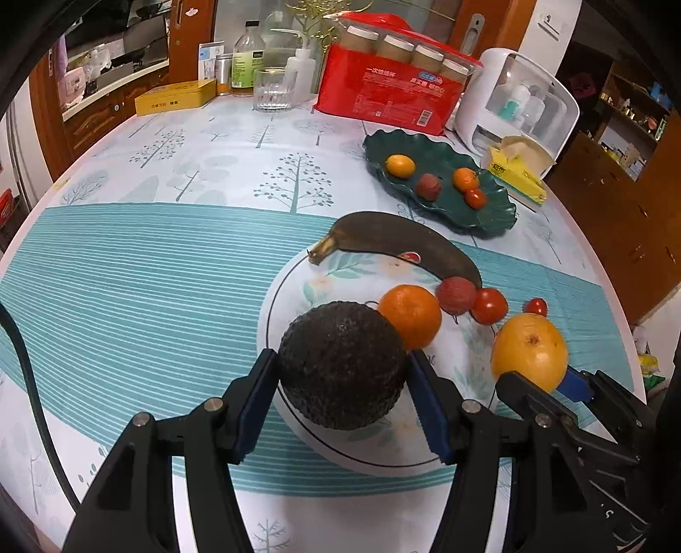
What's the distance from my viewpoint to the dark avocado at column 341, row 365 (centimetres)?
Roughly 9.4 cm.

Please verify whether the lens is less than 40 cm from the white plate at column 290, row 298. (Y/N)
Y.

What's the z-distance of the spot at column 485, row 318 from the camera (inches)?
Roughly 7.8 in.

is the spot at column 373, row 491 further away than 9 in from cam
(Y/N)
N.

